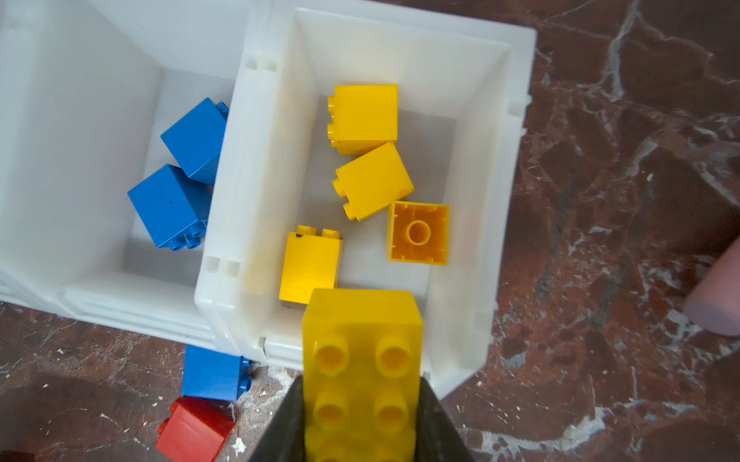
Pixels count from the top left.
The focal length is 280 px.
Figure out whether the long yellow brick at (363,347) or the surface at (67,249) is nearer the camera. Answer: the long yellow brick at (363,347)
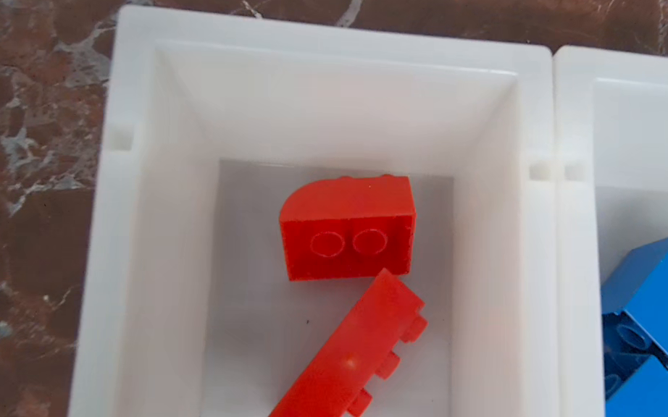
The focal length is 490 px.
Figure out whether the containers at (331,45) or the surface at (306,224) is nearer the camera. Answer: the containers at (331,45)
